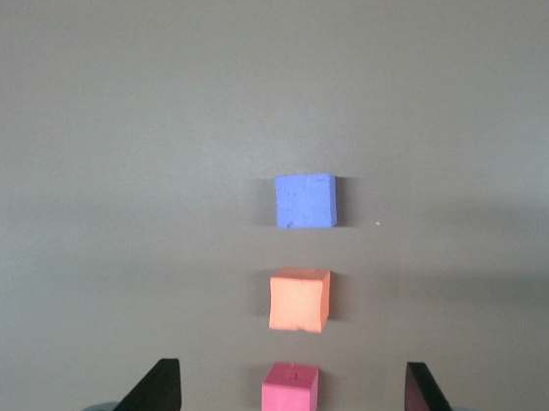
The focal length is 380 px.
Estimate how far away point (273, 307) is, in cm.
45.1
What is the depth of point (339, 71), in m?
0.45
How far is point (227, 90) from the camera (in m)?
0.47
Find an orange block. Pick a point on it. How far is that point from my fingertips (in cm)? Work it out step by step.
Where the fingertips would meet: at (293, 383), depth ≈ 16.4 cm
Orange block: at (300, 291), depth ≈ 44.3 cm
Ahead = object depth - fingertip depth = 44.3 - 16.4 = 27.9 cm
Right of the fingertips ≈ -1.0 cm
Down from the fingertips ≈ -0.2 cm
Total distance = √(ahead² + right² + down²) = √(27.9² + (-1.0)² + (-0.2)²) = 27.9 cm
